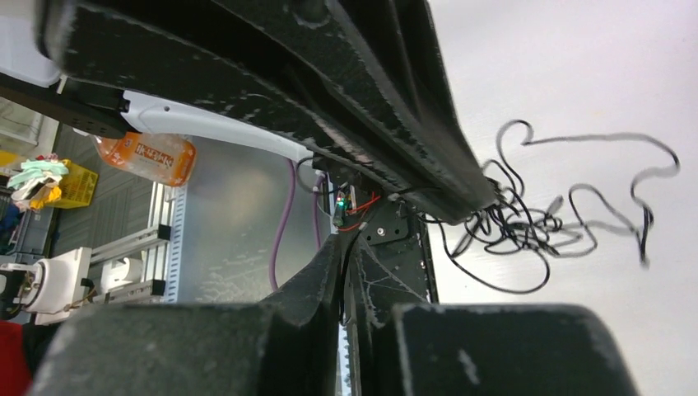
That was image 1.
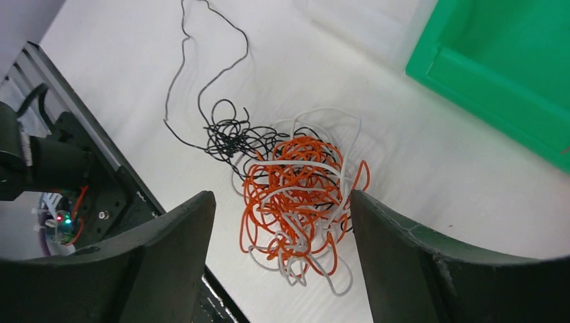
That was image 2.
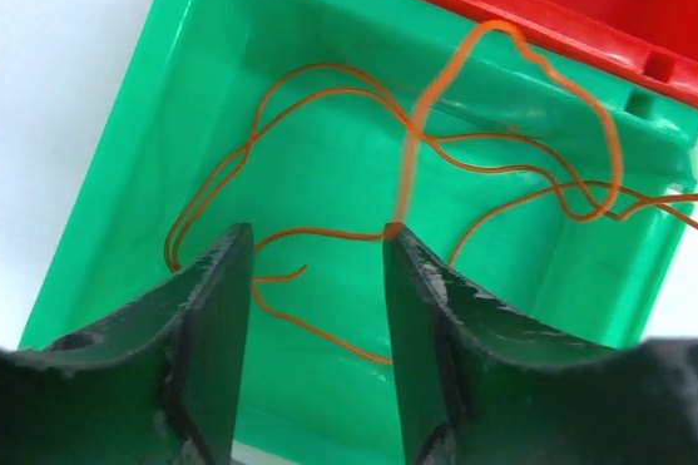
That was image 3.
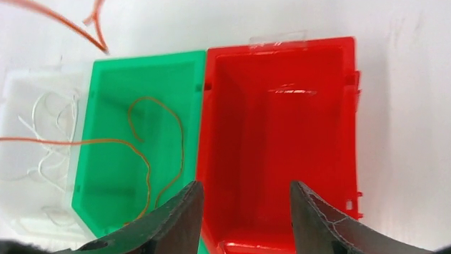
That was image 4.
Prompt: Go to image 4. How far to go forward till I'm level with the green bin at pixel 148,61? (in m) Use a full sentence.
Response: The along-axis distance from the fingertips to the green bin at pixel 148,61 works out to 0.16 m.

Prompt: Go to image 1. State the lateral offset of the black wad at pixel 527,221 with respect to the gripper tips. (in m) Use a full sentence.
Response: The lateral move that lines the hand up with the black wad at pixel 527,221 is 0.20 m to the right.

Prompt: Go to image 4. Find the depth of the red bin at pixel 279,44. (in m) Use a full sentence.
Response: From the lens, the red bin at pixel 279,44 is about 0.25 m away.

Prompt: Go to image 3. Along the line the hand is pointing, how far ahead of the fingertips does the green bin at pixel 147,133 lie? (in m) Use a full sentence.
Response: Counting only the direction the gripper points, the green bin at pixel 147,133 is ahead of the jaw tips by 0.01 m.

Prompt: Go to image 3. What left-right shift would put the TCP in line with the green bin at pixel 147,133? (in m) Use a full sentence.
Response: Centering the tool tip on the green bin at pixel 147,133 calls for a sideways translation of 0.04 m to the left.

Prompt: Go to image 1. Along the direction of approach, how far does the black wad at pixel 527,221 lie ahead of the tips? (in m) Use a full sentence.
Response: The along-axis distance from the fingertips to the black wad at pixel 527,221 works out to 0.14 m.

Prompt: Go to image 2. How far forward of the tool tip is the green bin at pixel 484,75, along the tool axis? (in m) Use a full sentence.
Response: Only counting the approach direction, the green bin at pixel 484,75 is forward of the fingertip plane by 0.07 m.

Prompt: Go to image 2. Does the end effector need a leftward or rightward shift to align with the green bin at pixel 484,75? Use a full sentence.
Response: Relative to my fingers, the green bin at pixel 484,75 is on my right.

